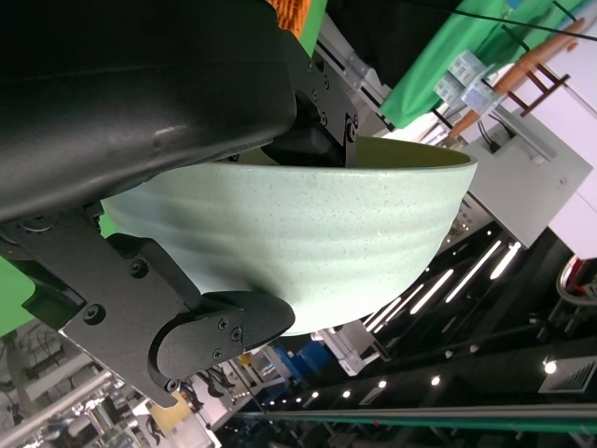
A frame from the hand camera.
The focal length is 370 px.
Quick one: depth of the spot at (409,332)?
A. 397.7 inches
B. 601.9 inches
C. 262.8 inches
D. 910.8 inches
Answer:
C
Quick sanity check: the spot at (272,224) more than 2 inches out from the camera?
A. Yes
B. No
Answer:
A
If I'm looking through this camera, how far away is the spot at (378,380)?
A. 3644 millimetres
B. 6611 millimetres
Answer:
B
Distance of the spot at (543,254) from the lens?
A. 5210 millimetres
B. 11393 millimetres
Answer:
A
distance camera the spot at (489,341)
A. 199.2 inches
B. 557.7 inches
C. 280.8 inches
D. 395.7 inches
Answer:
A
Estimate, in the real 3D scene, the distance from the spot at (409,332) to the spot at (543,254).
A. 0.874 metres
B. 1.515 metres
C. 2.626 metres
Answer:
C
